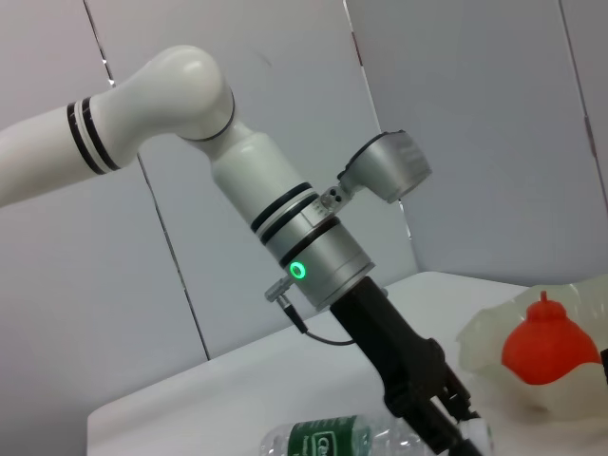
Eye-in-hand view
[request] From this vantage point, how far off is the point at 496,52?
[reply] 71.4 cm, roughly.
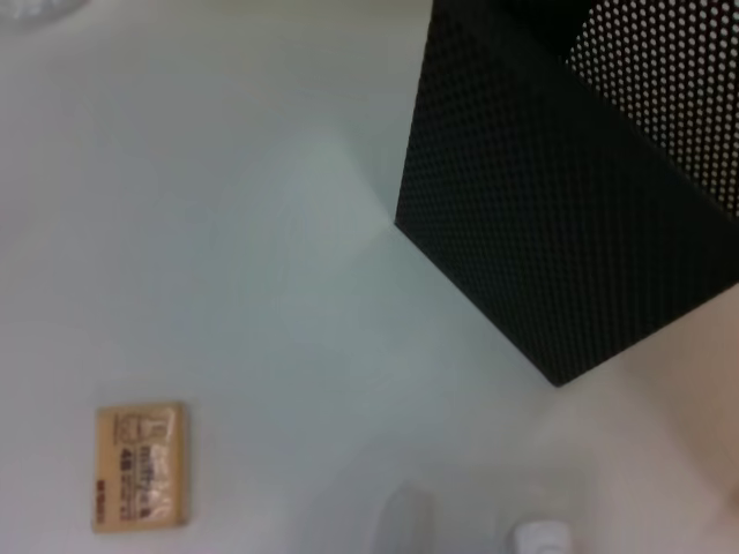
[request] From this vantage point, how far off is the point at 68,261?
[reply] 20.9 cm, roughly.
